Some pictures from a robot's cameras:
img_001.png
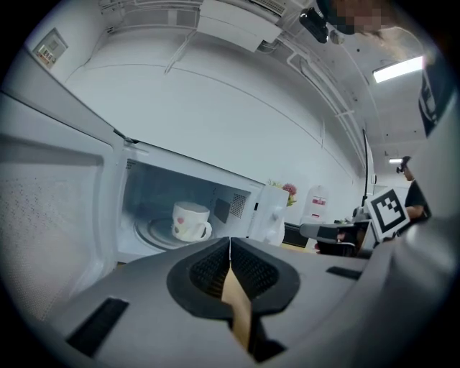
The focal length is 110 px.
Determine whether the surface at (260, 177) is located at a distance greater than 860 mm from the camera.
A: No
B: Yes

B

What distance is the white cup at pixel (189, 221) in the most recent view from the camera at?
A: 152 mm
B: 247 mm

B

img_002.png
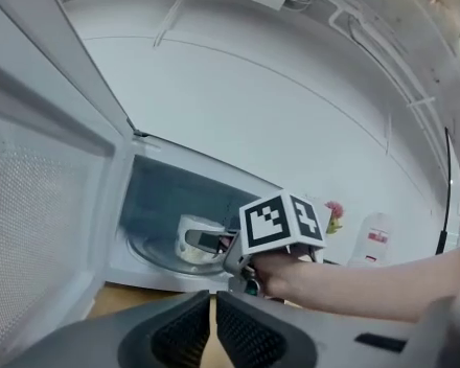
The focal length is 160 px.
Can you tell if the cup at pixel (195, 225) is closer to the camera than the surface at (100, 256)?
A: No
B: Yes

A

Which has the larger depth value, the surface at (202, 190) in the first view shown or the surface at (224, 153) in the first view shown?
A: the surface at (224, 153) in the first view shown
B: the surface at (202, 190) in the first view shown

A

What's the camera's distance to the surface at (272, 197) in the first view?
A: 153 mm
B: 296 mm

B

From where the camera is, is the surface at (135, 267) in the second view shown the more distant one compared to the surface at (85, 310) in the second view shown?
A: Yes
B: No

A

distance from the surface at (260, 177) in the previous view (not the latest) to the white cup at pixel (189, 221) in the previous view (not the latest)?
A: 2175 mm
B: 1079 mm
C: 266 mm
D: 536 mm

B

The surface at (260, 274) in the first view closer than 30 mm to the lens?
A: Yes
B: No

B

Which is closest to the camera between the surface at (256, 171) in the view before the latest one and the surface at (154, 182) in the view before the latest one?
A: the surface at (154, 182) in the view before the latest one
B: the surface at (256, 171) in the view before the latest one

A

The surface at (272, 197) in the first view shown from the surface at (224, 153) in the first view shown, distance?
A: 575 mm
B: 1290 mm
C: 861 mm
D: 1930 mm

C

